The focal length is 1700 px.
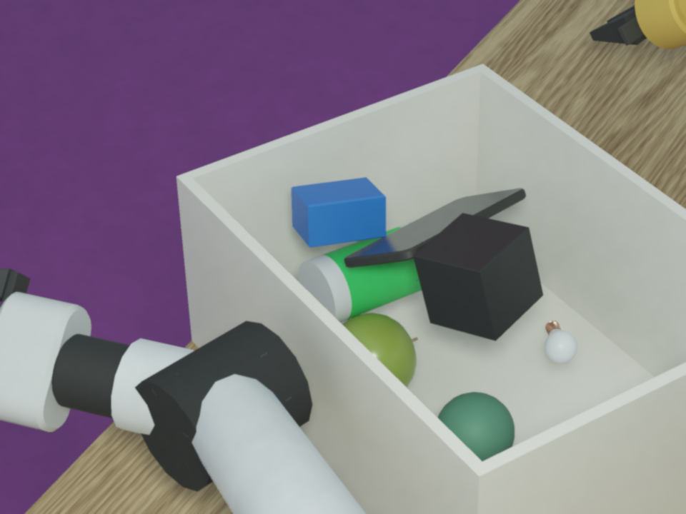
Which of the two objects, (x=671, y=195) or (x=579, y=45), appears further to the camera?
(x=579, y=45)

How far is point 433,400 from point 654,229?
22.5 centimetres

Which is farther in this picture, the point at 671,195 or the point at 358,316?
the point at 671,195

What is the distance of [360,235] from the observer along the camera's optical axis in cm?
134.2

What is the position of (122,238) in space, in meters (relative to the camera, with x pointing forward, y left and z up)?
(3.088, 0.399, 0.033)

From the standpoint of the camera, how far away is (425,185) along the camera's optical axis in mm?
1495

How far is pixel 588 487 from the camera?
1.153 metres

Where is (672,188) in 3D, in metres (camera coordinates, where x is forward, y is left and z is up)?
(1.611, -0.311, 0.065)

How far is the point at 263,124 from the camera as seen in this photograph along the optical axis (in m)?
3.379

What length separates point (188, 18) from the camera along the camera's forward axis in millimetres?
3720

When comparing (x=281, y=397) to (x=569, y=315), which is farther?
(x=569, y=315)

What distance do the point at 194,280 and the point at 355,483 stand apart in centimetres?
24.1

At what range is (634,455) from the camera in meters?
1.165

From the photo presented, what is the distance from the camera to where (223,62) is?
11.711 feet

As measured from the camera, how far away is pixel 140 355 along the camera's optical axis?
1.194 m

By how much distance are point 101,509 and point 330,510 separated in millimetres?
365

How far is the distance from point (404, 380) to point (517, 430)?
9.8cm
